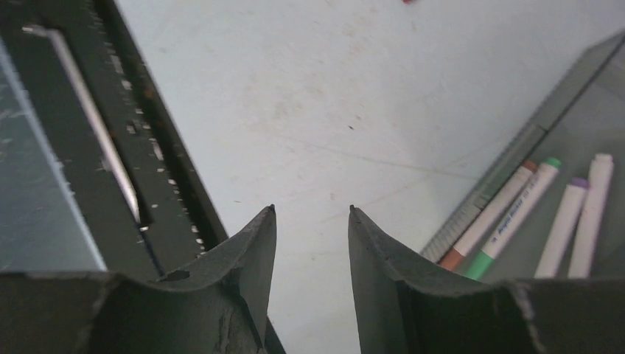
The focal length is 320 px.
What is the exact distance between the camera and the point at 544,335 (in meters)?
0.030

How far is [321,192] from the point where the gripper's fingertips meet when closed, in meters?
0.151

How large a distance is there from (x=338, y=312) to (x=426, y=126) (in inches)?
7.61

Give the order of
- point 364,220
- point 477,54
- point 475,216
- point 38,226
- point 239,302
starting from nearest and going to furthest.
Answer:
point 239,302 < point 364,220 < point 475,216 < point 477,54 < point 38,226

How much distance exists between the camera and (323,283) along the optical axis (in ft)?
1.012

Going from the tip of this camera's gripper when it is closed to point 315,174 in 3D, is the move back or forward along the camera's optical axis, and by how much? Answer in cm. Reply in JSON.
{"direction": "forward", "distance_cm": 15.1}

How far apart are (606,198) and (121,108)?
0.453m

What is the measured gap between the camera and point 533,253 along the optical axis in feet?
0.882

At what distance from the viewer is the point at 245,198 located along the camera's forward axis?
0.316m

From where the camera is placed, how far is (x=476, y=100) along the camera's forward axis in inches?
10.56

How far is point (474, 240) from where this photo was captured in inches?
10.33

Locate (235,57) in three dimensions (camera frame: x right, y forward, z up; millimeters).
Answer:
(-77, 304, 114)

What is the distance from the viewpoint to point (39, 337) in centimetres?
3.0

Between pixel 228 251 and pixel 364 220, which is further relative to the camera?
pixel 364 220

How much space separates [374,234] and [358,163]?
188 millimetres

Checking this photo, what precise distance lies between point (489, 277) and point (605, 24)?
222 millimetres

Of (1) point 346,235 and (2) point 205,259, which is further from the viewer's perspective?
(1) point 346,235

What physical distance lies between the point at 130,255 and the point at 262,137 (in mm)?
195

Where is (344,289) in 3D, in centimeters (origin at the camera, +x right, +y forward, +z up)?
(2.8, 30.5, -10.8)

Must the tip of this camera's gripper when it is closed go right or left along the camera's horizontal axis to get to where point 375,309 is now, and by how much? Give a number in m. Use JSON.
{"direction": "right", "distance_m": 0.017}

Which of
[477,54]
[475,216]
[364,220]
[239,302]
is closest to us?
[239,302]

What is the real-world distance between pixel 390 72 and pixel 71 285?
28.2 cm

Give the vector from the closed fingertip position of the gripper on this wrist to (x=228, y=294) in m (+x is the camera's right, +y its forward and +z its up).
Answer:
(-0.016, -0.086, -0.007)

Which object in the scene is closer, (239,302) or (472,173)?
(239,302)

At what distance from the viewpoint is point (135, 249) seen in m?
0.338

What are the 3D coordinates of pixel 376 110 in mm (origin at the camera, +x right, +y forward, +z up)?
(55, 284, 59)

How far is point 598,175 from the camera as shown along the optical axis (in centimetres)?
24.1
